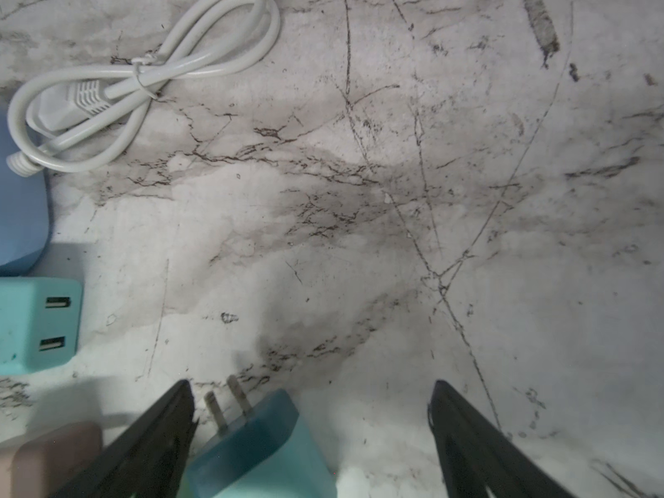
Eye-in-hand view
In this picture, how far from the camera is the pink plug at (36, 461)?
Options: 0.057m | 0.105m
0.105m
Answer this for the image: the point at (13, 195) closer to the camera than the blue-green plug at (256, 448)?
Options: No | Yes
No
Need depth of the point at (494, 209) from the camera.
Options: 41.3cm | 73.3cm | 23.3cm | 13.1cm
13.1cm
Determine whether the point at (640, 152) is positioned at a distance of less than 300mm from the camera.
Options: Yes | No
Yes
